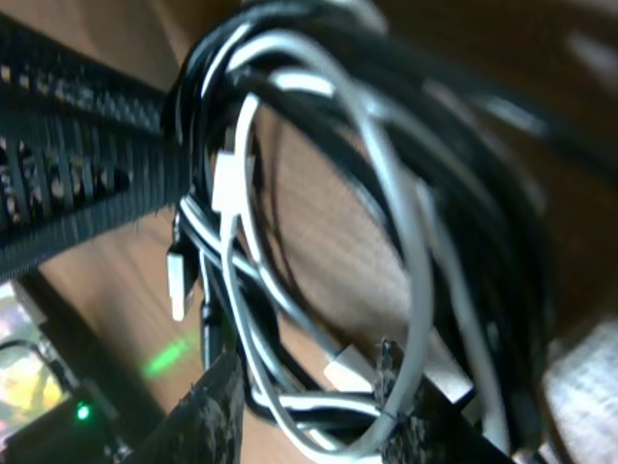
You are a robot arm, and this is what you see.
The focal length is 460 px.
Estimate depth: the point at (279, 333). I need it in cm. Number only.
14.9
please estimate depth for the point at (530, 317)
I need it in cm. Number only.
8.4
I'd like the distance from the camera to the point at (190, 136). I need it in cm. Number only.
12.5
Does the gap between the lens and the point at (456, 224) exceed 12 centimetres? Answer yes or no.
no
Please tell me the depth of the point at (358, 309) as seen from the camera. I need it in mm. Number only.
127
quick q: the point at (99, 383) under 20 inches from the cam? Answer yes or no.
yes
